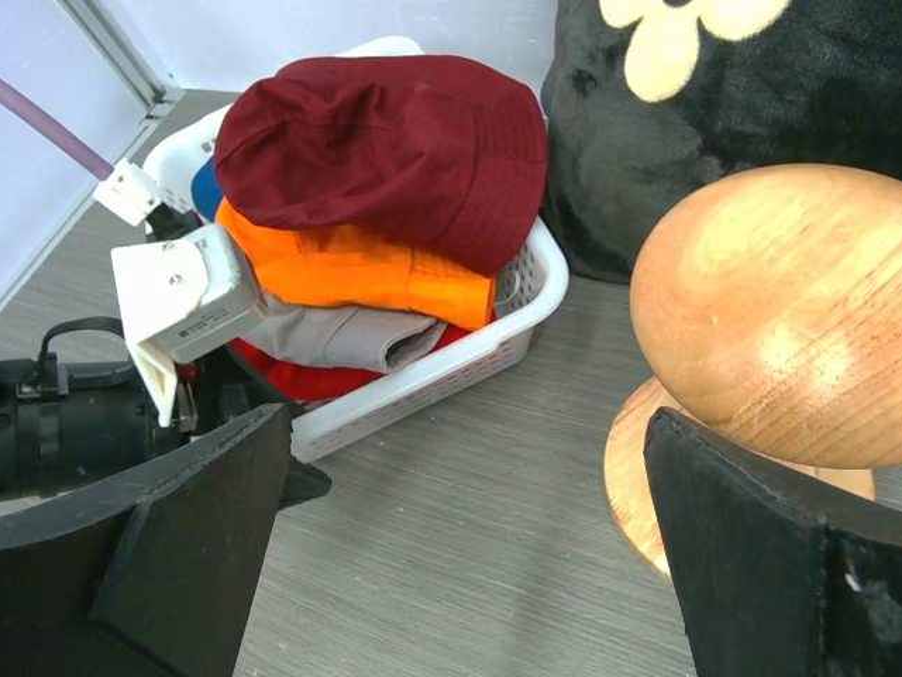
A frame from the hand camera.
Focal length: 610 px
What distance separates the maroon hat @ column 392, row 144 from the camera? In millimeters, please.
401 millimeters
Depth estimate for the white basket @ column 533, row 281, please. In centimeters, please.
40 centimeters
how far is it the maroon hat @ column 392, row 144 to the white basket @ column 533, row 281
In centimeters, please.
13 centimeters
